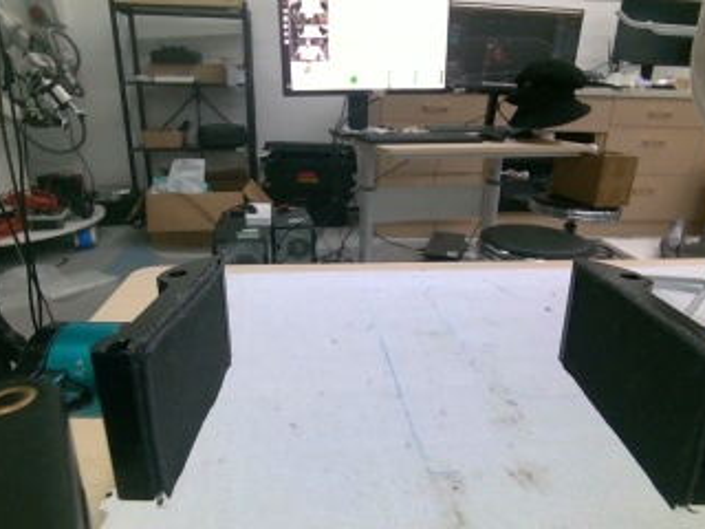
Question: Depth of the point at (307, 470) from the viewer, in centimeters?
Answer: 21.9 centimeters

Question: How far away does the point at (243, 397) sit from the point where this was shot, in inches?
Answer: 10.6 inches

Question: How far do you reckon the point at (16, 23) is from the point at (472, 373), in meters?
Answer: 3.224 meters

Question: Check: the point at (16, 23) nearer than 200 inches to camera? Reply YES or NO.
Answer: YES

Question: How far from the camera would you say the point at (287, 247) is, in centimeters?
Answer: 173.8 centimeters

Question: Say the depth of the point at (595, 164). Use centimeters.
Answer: 162.1 centimeters

